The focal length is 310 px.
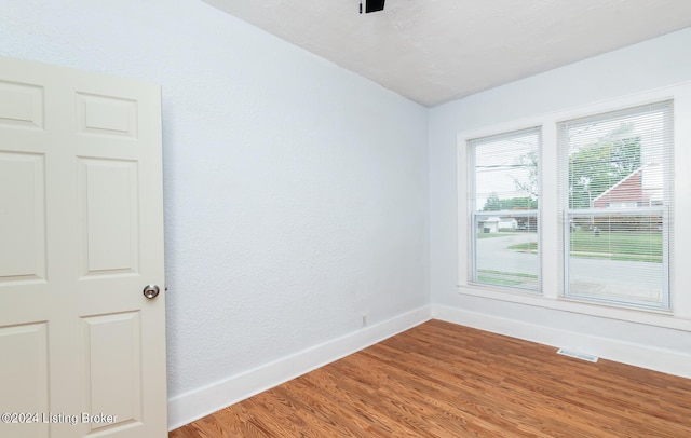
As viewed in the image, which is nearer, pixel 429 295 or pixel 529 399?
pixel 529 399

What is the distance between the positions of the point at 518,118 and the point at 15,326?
431cm

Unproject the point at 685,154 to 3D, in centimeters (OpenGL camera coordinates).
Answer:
(278, 53, -255)

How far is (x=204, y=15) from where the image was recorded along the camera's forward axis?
7.14 ft

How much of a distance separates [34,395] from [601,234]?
4321 millimetres

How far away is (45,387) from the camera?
1500 mm

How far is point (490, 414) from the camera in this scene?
2107mm

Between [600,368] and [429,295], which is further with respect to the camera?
[429,295]

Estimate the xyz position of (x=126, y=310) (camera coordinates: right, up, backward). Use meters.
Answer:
(-1.18, -0.49, -1.69)

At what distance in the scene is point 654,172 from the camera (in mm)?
2746

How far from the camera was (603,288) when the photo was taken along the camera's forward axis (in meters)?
3.04

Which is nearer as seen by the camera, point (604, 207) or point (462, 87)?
point (604, 207)

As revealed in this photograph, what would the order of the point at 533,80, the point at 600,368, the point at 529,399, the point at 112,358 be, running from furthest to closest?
the point at 533,80 > the point at 600,368 > the point at 529,399 > the point at 112,358

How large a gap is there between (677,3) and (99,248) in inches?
161

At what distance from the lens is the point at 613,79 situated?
287 cm

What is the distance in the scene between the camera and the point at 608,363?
283 centimetres

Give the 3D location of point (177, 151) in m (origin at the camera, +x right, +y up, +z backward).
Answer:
(-1.11, 0.45, -2.07)

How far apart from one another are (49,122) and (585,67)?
4.16 metres

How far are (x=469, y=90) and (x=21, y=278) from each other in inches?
162

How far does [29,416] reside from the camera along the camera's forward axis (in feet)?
4.79

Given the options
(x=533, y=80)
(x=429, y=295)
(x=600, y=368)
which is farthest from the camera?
(x=429, y=295)

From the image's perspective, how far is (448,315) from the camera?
4.05 m

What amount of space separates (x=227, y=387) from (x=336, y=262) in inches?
53.0
